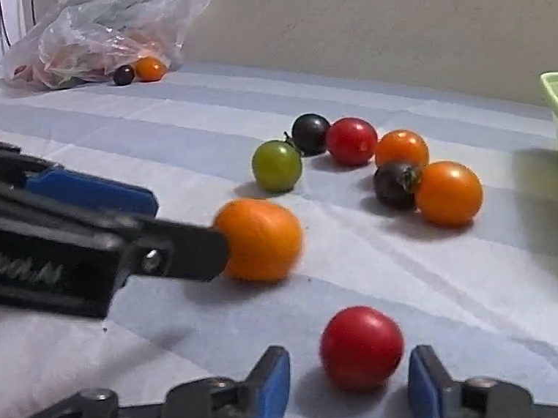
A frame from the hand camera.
Q1. Shifting the red tomato located at x=362, y=348 which way, right or left in the camera view, would widen the horizontal gap between it and the orange tomato located at x=151, y=68?
A1. Right

Q2. Measuring horizontal pixel position from the image's left edge, is the orange tomato located at x=151, y=68 farther from that edge than the red tomato located at x=362, y=348?
A2. No

